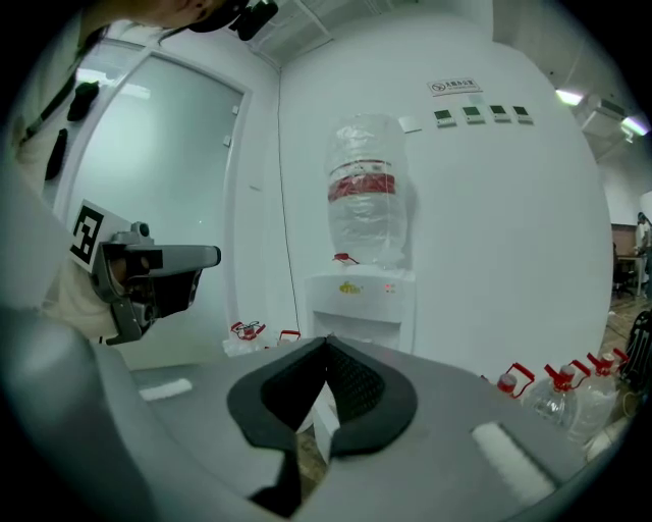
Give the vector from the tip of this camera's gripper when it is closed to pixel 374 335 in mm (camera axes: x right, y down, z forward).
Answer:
(131, 145, 257)

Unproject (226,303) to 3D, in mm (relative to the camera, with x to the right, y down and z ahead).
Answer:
(-606, 269, 820)

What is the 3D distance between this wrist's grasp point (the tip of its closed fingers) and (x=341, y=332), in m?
0.35

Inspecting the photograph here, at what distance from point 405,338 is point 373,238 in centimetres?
26.7

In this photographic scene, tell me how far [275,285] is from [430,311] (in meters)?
0.86

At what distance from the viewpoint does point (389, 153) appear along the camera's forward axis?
0.39 meters

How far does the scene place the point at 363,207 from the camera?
1.309 ft

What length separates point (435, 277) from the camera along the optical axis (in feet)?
1.63

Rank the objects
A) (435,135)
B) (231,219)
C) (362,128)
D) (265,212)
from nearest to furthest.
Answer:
1. (362,128)
2. (435,135)
3. (231,219)
4. (265,212)

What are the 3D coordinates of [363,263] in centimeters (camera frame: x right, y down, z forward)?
(10.6, 1.3, 43.6)

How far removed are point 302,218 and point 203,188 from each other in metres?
0.66

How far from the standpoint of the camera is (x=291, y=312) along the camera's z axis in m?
0.89

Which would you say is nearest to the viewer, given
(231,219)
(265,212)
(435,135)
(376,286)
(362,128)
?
(376,286)

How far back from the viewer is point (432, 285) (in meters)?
0.50

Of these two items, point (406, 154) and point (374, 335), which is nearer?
point (374, 335)

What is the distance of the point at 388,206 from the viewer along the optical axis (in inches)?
15.36

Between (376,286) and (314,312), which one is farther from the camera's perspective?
(314,312)

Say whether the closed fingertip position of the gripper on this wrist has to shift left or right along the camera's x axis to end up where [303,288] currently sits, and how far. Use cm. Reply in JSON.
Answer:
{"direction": "left", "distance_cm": 12.3}

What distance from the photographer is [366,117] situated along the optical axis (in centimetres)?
36.6

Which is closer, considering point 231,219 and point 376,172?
point 376,172

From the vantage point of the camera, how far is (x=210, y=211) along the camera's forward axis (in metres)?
0.79

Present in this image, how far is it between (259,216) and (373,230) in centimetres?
89.4

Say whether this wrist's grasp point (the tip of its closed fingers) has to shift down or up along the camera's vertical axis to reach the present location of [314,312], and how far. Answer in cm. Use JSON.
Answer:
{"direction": "down", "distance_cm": 10.5}

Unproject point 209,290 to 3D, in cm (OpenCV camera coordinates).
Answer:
(-69.3, 18.4, 77.3)

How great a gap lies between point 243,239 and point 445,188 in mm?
1104

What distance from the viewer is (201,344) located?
69.0cm

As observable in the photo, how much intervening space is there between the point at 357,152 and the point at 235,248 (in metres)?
0.86
